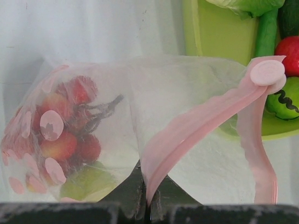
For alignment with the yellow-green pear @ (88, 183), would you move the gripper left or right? left
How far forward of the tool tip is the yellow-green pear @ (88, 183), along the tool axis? about 9.0 cm
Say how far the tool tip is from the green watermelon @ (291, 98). about 36.3 cm
